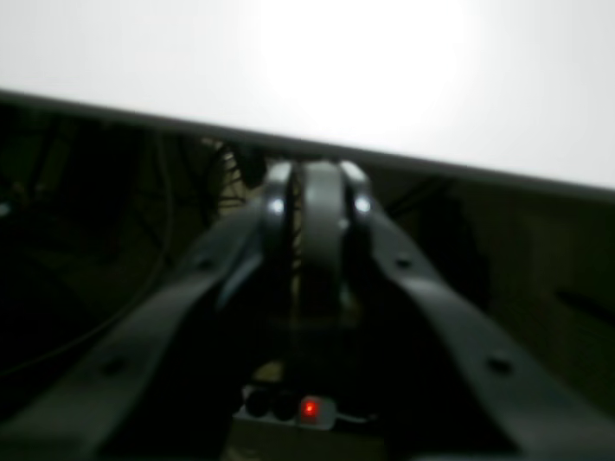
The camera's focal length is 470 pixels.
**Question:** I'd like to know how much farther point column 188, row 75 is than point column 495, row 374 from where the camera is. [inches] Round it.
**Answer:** 3 in

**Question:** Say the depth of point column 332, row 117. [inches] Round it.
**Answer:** 5 in

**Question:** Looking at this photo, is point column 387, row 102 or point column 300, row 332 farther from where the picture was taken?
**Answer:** Point column 387, row 102

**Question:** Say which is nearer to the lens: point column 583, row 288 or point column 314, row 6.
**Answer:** Point column 314, row 6

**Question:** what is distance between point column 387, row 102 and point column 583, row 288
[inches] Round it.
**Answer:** 31 in

